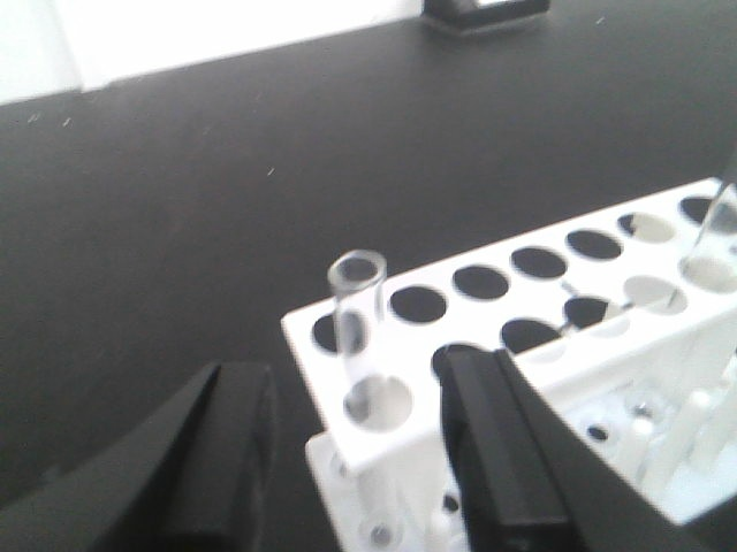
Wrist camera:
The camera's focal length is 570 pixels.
Q: Could you check if the white rack located at 544,350 is closer to the camera than 30 cm?
A: Yes
Q: how far between pixel 88,144 and the white rack located at 544,350
I need it in centimeters. Round it. Digits only.
A: 50
Q: Pixel 500,472 vs pixel 88,144, which is nearer the lens?
A: pixel 500,472
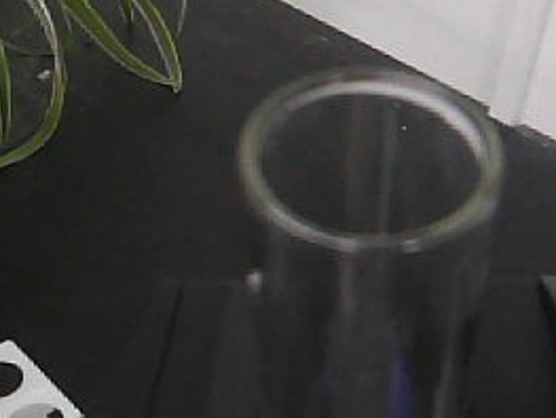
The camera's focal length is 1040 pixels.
Q: Could you check if pixel 349,237 is closer to the camera than 20 cm?
A: Yes
Q: how far between pixel 449,30 and pixel 552,169
I need it in centimeters. Round it. Digits only.
A: 16
Q: Pixel 449,30 vs pixel 525,319, which is nearer the lens?
A: pixel 525,319
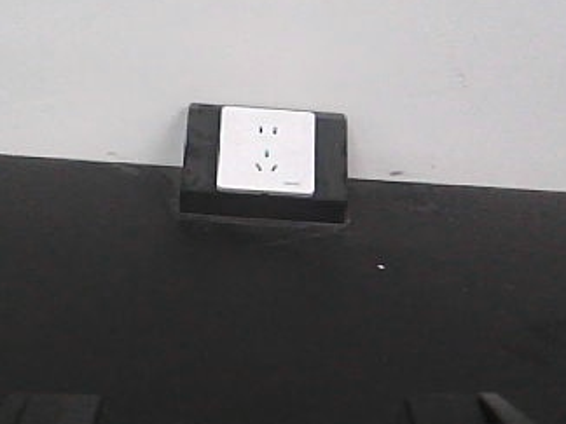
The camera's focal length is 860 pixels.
Q: Could you check if the socket located at 262,157 is closer to the camera than 40 cm?
A: No
Q: how far between pixel 205,65 and the socket located at 262,157
I need it in centimeters. Round it. Digits only.
A: 10
Q: Pixel 551,232 vs pixel 435,344, which is nearer the lens?
A: pixel 435,344
